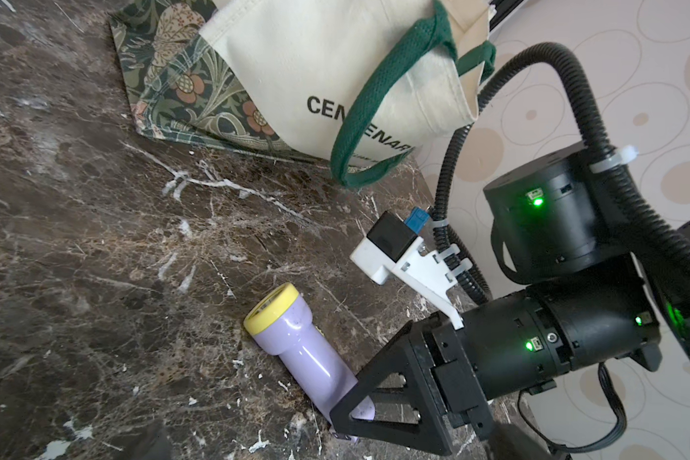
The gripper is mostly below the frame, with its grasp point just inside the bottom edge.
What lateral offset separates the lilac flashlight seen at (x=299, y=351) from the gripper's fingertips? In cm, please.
left by 2.1 centimetres
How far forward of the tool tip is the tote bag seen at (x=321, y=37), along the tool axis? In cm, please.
20.1 centimetres
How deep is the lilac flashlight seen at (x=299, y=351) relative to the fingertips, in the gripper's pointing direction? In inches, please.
4.8 inches
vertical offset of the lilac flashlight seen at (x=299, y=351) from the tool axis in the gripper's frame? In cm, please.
down by 7.8 centimetres
